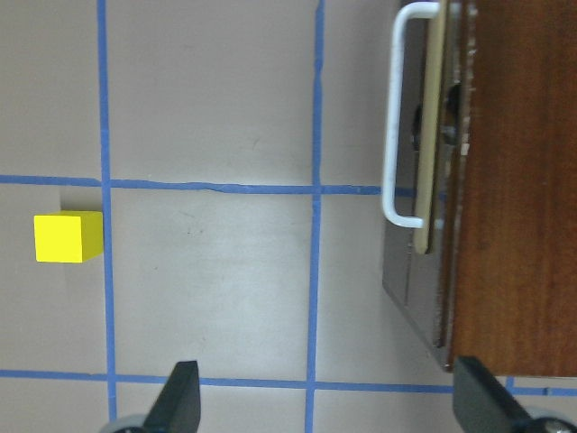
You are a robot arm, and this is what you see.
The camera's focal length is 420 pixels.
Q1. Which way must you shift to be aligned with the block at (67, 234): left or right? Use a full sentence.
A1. Compared with the jaws, the block at (67, 234) is off to the left.

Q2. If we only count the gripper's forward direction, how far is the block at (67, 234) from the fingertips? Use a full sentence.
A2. Along the gripper's pointing direction, the block at (67, 234) lies ahead of the fingertips by 27.0 centimeters.

